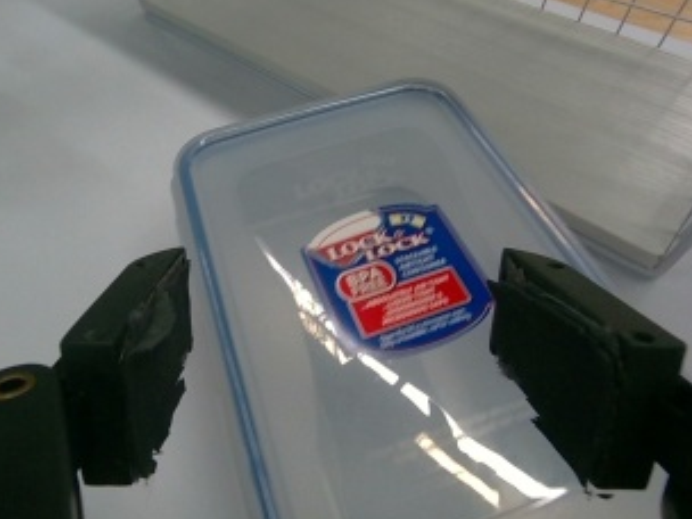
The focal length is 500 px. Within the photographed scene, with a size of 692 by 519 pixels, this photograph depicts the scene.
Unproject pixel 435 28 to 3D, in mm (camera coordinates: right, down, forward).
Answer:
(60, -156, 338)

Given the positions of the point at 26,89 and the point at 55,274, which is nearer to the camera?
the point at 55,274

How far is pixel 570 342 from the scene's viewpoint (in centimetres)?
8.1

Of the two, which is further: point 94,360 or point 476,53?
point 476,53

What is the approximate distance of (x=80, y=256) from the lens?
0.253 meters

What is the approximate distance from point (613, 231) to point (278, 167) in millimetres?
165

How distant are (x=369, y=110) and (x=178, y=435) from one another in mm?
160

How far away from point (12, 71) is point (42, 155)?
102 millimetres

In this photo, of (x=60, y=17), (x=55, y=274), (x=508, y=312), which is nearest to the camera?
(x=508, y=312)

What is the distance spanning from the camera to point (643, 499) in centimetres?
19.9

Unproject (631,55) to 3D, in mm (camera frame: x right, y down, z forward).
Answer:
(175, -126, 320)

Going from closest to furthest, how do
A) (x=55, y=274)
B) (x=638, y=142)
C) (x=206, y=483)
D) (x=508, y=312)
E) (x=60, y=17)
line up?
(x=508, y=312) < (x=206, y=483) < (x=55, y=274) < (x=638, y=142) < (x=60, y=17)

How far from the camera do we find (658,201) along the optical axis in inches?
10.13

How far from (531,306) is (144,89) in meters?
0.319

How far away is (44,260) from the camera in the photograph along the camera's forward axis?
9.88 inches

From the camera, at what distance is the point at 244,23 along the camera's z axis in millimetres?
343

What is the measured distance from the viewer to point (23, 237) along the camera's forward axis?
259 millimetres

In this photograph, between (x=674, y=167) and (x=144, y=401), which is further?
(x=674, y=167)

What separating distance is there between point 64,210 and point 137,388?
0.802 ft

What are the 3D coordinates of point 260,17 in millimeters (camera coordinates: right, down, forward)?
(-61, -174, 347)

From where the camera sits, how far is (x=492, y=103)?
29.7cm

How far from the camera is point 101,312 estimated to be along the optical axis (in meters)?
0.073

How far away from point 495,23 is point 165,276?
32.8 cm
